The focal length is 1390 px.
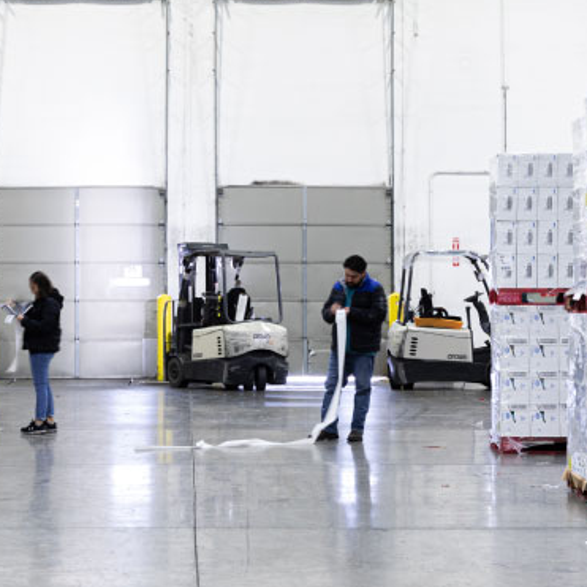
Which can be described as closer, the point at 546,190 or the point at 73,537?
the point at 73,537

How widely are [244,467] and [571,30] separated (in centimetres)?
1251

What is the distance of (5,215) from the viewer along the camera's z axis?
1994 cm

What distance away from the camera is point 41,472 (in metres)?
10.0

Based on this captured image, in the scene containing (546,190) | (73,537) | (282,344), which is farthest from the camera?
(282,344)

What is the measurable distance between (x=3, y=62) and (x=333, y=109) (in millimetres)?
4893

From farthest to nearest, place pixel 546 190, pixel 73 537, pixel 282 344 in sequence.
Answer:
pixel 282 344 → pixel 546 190 → pixel 73 537

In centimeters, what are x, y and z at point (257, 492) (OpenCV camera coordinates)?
(-24, 129, 907)

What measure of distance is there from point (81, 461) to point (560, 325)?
3.87 metres

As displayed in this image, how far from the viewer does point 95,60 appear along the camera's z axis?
2017cm

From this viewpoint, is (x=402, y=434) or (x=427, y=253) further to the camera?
(x=427, y=253)

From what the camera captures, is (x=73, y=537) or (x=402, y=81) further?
(x=402, y=81)

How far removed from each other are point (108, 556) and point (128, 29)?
1438 centimetres

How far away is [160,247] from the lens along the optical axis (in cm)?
2010

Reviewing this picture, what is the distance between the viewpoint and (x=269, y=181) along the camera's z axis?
798 inches

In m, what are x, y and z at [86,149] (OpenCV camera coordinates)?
(-3.03, -2.11, 20.13)

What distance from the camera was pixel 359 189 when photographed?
20.3 meters

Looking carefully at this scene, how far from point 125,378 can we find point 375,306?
8730mm

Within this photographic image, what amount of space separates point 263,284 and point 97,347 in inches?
101

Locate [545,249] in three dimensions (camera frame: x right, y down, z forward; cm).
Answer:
(198, -35, 1105)

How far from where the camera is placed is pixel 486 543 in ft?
24.0

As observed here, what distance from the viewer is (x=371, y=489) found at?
30.3ft

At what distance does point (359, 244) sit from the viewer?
20.2 meters
